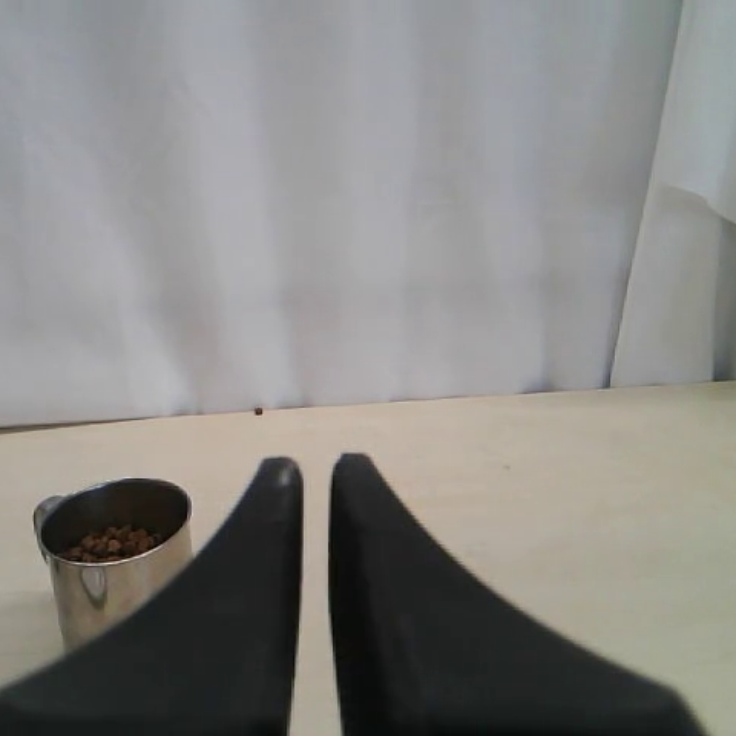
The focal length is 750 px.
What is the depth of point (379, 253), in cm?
68.8
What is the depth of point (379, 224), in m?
0.68
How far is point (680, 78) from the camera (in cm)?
65.1
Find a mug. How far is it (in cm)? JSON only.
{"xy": [95, 594], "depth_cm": 38.8}
